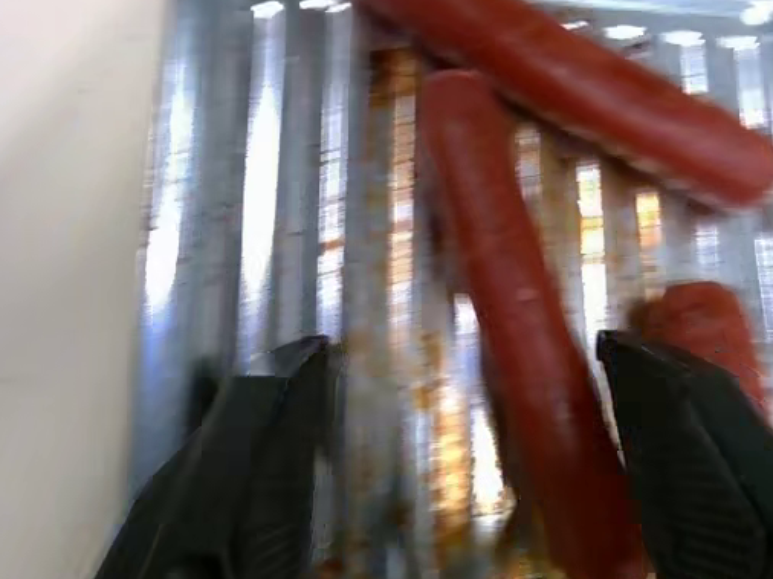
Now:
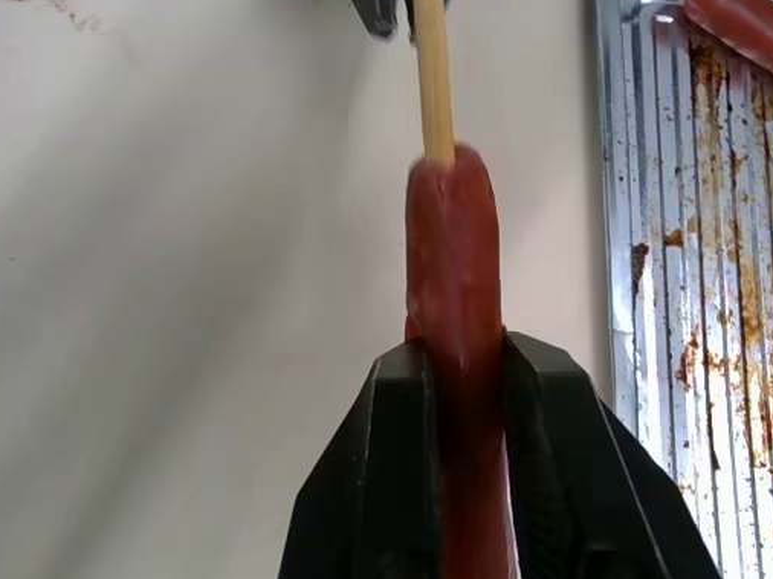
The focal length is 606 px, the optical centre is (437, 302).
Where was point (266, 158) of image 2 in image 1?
out of view
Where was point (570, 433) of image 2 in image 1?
on the gripper
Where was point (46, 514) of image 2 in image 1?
out of view
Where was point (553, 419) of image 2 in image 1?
on the gripper
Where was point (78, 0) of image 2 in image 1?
out of view
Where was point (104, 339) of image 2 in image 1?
out of view
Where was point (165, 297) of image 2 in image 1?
out of view
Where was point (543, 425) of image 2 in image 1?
on the gripper
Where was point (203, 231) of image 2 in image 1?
out of view
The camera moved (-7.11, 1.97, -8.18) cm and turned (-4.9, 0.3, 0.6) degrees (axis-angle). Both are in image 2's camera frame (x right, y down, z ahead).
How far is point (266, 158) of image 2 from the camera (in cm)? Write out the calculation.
Match in image 1: out of view, so can't triangulate
Estimated depth: about 17.2 cm
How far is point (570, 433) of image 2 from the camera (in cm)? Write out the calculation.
Match in image 1: it moves with the camera, so can't triangulate
Estimated depth: about 6.7 cm
